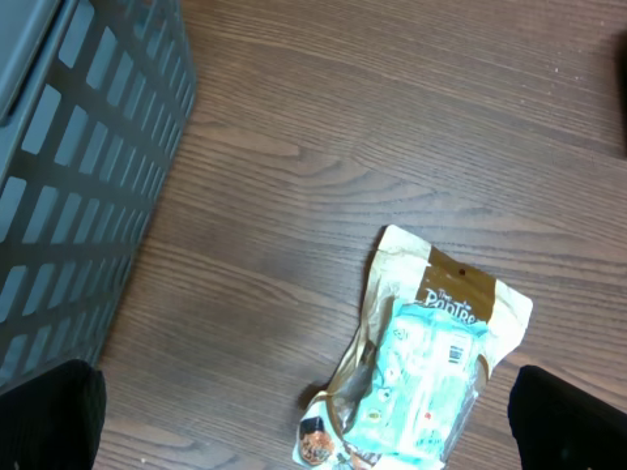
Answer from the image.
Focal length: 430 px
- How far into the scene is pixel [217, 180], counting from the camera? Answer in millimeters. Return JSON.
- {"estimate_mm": 392}
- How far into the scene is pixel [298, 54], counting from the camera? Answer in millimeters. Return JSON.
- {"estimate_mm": 402}
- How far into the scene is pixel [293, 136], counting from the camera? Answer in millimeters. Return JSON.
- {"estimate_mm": 397}
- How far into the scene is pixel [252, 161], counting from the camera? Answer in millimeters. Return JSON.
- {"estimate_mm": 394}
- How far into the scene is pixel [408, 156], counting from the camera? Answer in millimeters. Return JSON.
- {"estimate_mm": 401}
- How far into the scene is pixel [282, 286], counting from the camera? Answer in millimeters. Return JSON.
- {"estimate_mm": 389}
